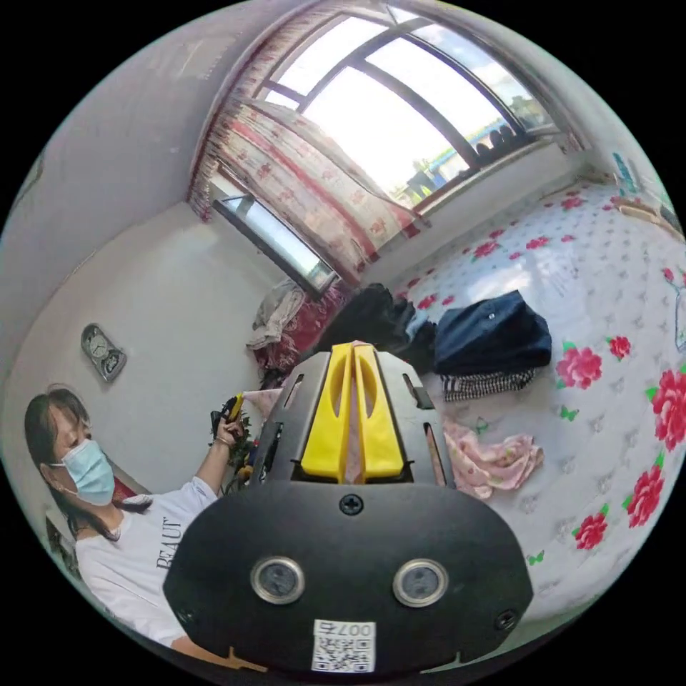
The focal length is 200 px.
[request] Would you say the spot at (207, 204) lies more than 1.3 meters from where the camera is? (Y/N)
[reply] Y.
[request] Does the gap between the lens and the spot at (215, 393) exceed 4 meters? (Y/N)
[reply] N.
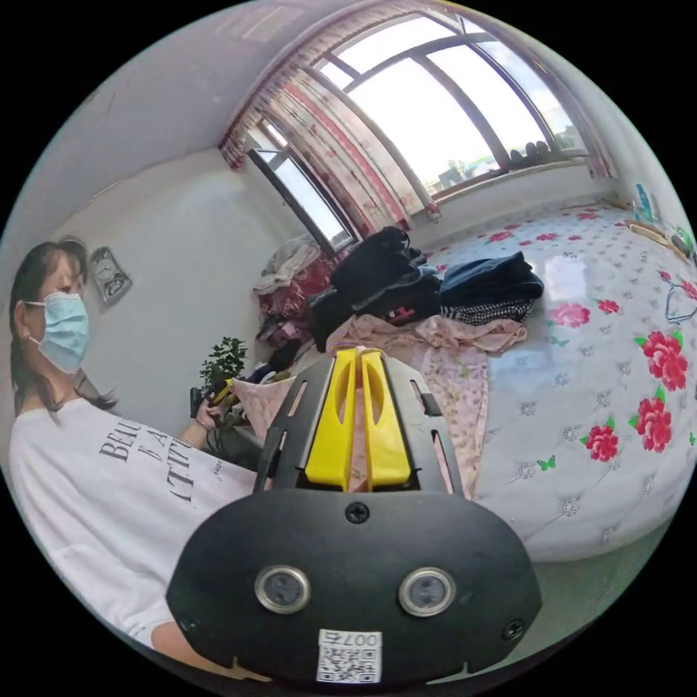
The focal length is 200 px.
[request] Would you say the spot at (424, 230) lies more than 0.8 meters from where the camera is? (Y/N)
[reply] Y.
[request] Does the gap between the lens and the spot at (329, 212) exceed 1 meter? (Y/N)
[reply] Y.
